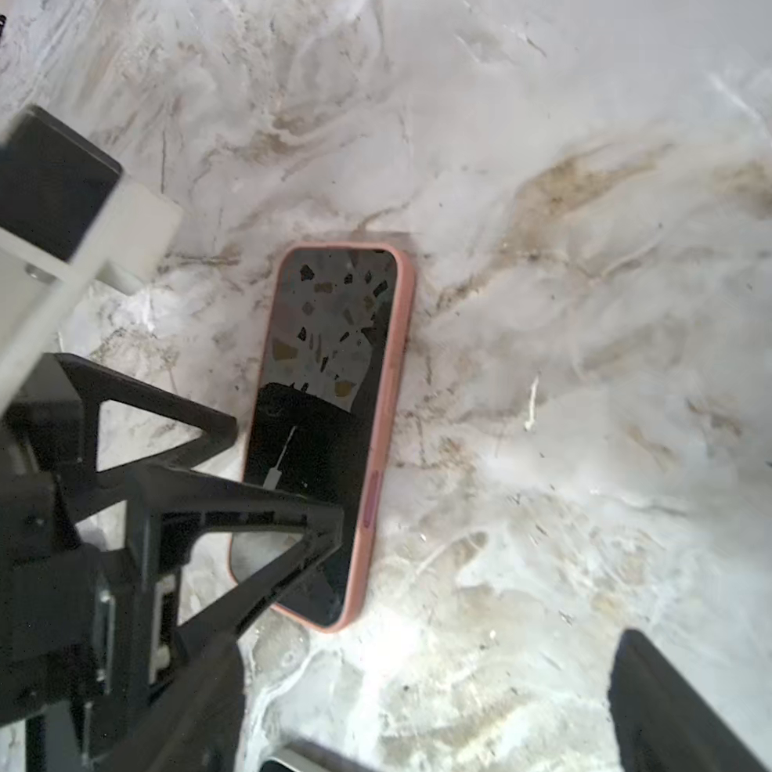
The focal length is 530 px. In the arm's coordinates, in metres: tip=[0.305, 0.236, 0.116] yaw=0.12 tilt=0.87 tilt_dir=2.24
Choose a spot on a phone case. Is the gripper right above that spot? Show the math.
Phone case: at (404, 263)
Going straight down, the gripper lands at: (576, 585)
Error right in the picture ≈ -0.060 m
Error up in the picture ≈ 0.115 m
Picture right, in the arm's axes = (cos(yaw), sin(yaw)) = (cos(0.12), sin(0.12)) = (0.993, 0.120)
Picture up, in the arm's axes = (-sin(yaw), cos(yaw)) = (-0.120, 0.993)
Move = error right × picture right + error up × picture up = -0.060 × (0.993, 0.120) + 0.115 × (-0.120, 0.993) = (-0.073, 0.107) m
Target = tip + move = (0.305, 0.236) + (-0.073, 0.107) = (0.232, 0.343) m
Distance to move = √((-0.073)² + 0.107²) = 0.130 m
Lined up (within 0.02 m)? 0.130 ≥ 0.02, so no
